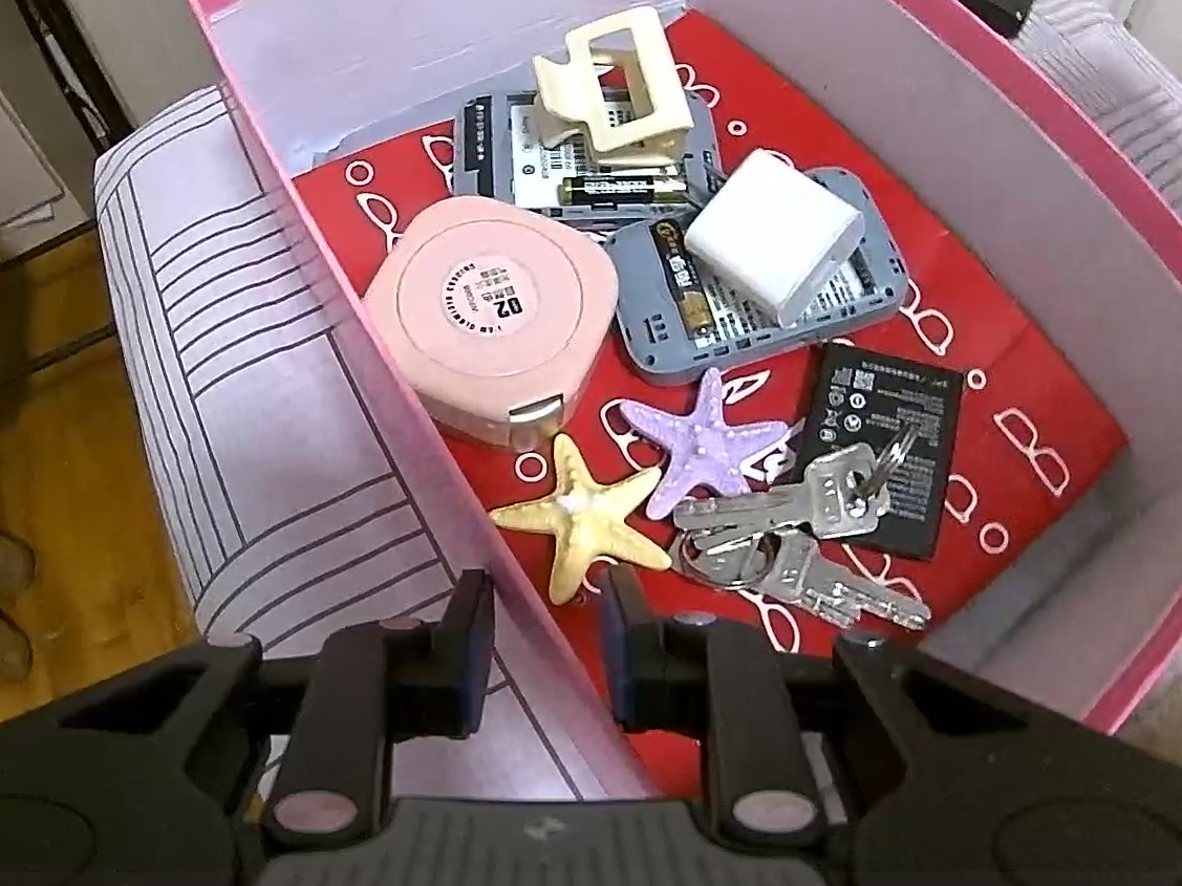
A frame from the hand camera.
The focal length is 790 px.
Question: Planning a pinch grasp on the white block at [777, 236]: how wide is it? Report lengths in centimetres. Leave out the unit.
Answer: 4.5

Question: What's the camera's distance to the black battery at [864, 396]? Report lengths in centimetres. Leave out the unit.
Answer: 23.2

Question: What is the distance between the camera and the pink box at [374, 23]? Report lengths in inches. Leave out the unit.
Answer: 9.8

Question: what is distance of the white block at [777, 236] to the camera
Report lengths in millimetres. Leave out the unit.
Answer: 234

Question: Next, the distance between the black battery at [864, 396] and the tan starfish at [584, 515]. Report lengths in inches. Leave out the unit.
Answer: 3.8

